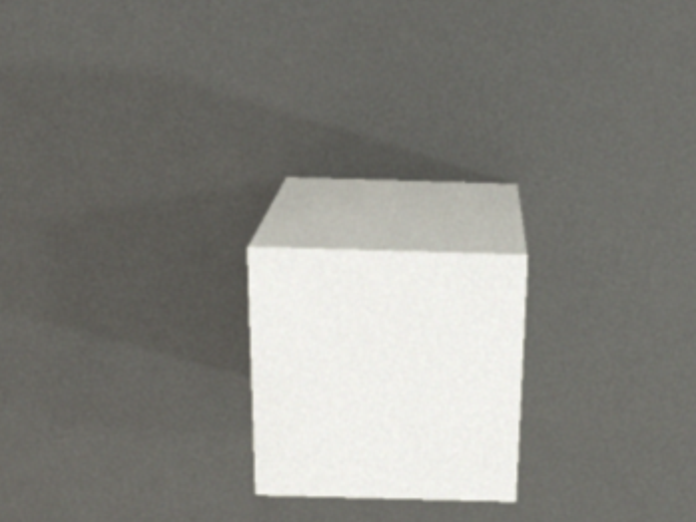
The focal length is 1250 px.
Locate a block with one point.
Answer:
(387, 339)

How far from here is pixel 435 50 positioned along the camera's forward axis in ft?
0.675

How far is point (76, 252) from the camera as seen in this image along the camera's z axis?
0.223 meters

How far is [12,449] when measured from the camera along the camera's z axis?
236 millimetres

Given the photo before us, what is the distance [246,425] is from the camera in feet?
0.756
